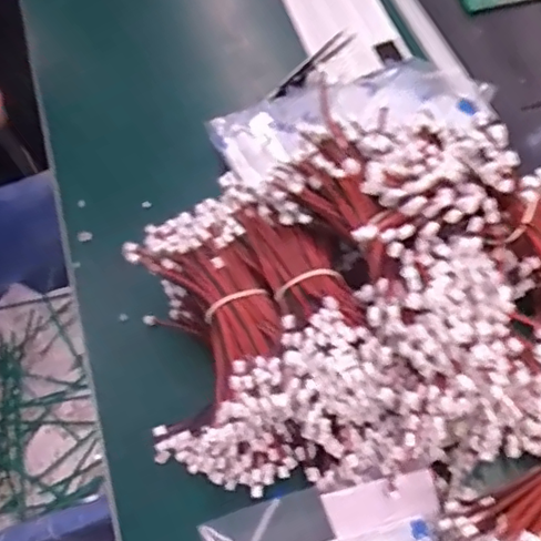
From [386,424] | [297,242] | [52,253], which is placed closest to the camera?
[386,424]

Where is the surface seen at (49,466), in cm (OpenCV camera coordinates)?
(-25.1, 22.6, 74.9)

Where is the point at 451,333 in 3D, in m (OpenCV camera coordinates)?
(0.092, 0.032, 0.310)

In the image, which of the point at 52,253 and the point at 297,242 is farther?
the point at 52,253

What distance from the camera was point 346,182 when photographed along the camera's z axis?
36.1 cm

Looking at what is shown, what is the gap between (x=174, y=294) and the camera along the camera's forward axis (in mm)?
459

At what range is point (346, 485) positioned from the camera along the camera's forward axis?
1.220ft

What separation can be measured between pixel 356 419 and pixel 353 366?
0.05 m

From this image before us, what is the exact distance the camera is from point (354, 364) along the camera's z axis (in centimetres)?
33.7

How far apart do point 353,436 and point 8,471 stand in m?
0.55

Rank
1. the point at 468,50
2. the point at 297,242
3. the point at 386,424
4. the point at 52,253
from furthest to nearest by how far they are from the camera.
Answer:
the point at 52,253, the point at 468,50, the point at 297,242, the point at 386,424

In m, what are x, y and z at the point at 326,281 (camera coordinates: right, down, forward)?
(0.034, 0.007, 0.379)

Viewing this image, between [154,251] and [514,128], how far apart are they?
12.07 inches

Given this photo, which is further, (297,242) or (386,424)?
(297,242)

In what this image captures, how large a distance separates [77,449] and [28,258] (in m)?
0.24

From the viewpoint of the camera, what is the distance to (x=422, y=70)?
0.56 metres

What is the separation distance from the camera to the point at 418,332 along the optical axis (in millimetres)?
306

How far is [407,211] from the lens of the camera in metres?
0.32

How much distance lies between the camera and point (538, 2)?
22.76 inches

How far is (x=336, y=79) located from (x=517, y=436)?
1.127 ft

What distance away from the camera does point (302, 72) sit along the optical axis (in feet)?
1.90

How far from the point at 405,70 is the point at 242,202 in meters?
0.24

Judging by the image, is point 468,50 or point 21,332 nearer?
point 468,50
